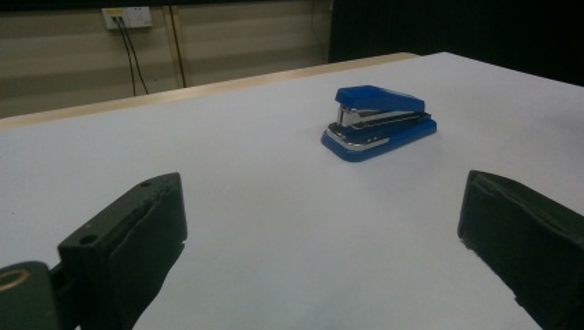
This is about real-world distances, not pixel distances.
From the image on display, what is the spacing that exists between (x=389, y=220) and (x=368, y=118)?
11.6 centimetres

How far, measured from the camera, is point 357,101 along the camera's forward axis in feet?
0.891

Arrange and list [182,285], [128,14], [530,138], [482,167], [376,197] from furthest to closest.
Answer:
[128,14] → [530,138] → [482,167] → [376,197] → [182,285]

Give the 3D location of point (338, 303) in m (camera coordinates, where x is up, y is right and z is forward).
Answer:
(-0.079, 0.027, 0.168)

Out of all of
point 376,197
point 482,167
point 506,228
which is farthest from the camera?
point 482,167

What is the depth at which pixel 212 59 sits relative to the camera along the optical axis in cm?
150.3

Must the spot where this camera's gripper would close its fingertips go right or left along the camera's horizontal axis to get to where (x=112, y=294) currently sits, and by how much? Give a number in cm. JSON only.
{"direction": "left", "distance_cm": 4.6}

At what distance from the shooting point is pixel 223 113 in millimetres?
370

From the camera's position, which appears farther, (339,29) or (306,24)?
(306,24)

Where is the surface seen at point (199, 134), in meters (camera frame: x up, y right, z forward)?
(0.033, -0.100, 0.325)

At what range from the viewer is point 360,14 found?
1.289 metres

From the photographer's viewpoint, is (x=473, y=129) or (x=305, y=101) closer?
(x=473, y=129)

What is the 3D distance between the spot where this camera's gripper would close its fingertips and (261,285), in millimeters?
96

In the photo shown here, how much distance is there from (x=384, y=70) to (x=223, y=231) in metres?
0.437

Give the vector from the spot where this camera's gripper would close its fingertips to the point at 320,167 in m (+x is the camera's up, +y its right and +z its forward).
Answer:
(0.004, 0.017, 0.166)

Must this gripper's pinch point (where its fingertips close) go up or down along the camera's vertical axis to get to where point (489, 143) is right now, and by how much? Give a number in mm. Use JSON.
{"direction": "up", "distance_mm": 29}

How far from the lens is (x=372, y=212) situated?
23.0 centimetres

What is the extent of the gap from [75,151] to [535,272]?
352mm

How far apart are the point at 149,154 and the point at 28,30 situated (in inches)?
47.90

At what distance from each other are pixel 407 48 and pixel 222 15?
873mm

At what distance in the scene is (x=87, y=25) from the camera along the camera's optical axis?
1152mm

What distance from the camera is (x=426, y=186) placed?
0.259m

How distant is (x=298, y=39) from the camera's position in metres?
1.709

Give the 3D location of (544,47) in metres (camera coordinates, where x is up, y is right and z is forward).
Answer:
(0.295, 0.638, 0.744)

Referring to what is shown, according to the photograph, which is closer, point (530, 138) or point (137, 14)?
point (530, 138)

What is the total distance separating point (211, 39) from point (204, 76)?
0.183 m

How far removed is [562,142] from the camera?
0.328m
